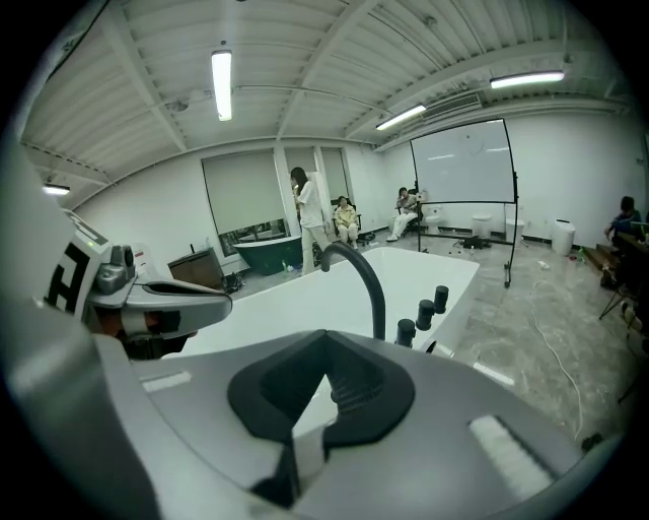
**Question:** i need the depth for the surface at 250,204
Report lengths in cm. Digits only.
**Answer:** 288.1

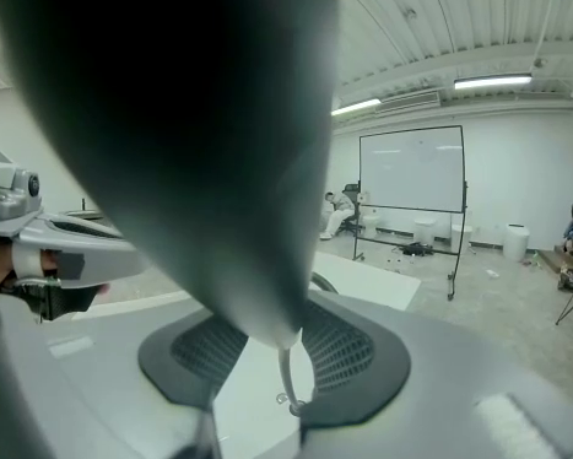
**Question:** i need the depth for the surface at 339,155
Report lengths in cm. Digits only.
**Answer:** 437.4

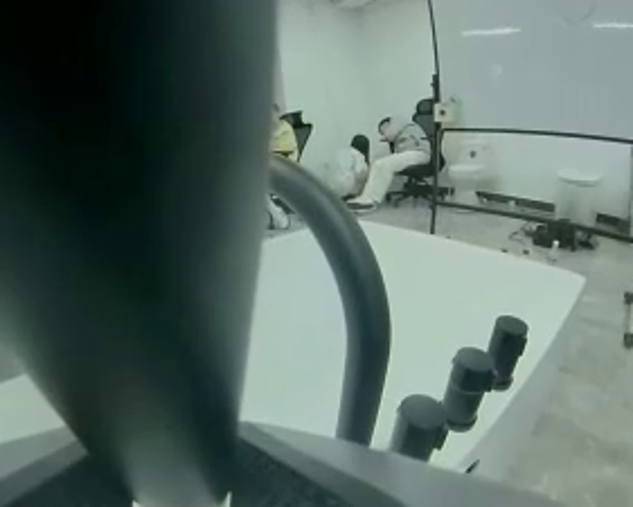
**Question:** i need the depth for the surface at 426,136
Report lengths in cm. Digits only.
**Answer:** 352.8

